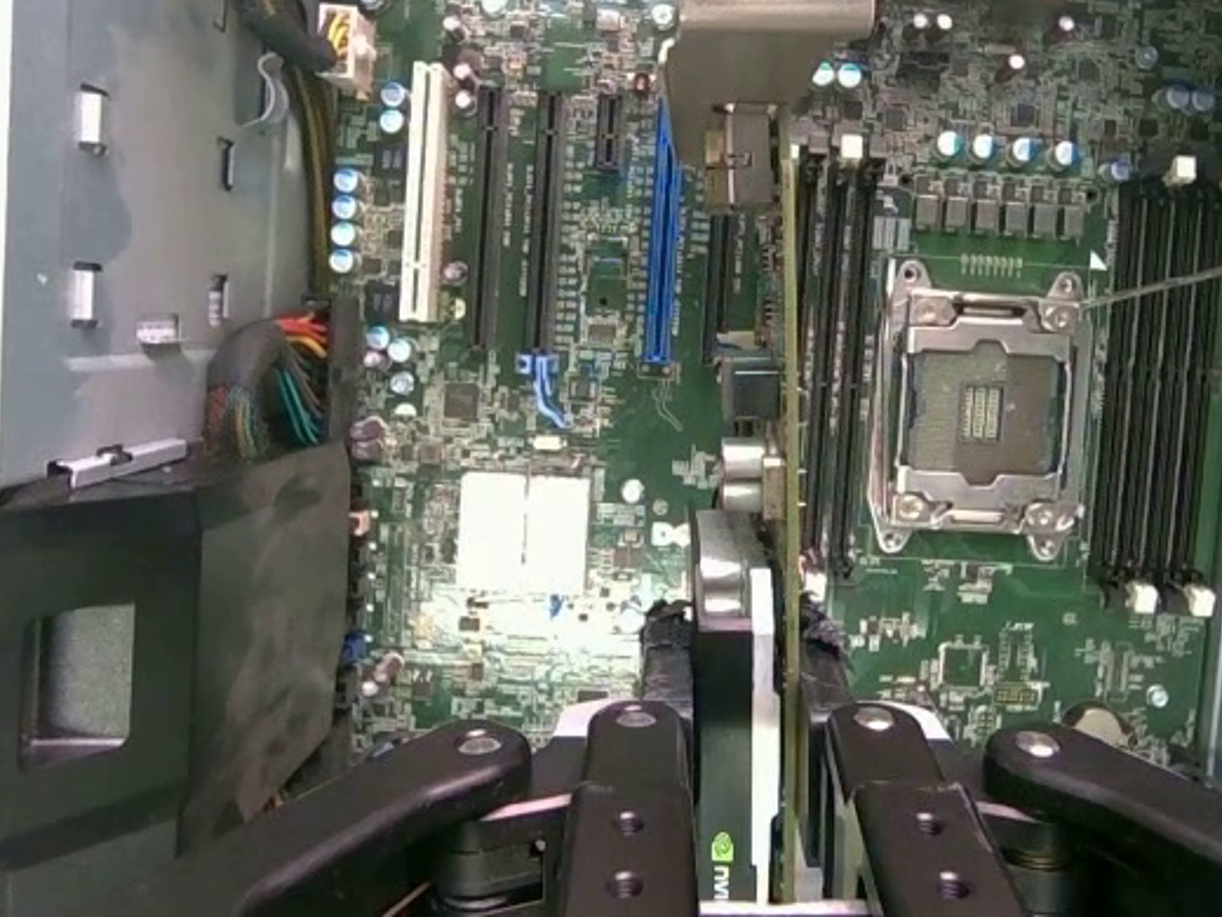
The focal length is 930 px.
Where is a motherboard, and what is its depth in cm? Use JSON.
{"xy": [1011, 154], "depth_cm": 32.1}
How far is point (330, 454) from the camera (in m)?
0.286
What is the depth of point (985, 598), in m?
0.332
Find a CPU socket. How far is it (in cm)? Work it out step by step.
Location: (974, 382)
Endpoints: (973, 529), (983, 294)
Apparent size = sqrt((983 - 973)^2 + (529 - 294)^2) = 235 px
Real size: about 8.3 cm
Distance = focal length * real size / apparent size = 930 * 8.3 / 235 = 32.8 cm
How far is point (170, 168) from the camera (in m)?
0.234
